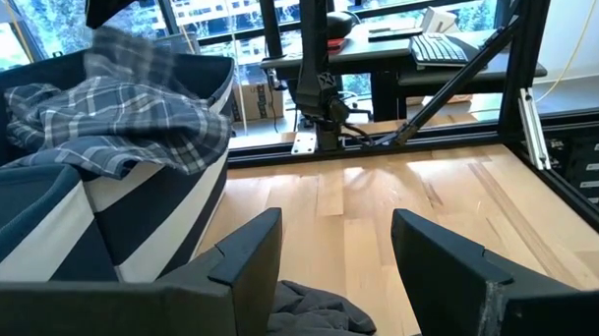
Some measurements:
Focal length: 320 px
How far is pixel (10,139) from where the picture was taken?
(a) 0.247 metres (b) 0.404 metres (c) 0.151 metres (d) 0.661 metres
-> b
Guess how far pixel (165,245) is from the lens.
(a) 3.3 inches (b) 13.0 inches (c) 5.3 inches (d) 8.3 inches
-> b
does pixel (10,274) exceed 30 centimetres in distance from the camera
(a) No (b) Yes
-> a
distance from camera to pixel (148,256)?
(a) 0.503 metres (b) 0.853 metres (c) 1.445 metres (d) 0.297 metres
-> d
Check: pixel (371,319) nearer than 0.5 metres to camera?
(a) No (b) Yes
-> b
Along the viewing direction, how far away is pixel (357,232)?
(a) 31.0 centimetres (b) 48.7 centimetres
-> b
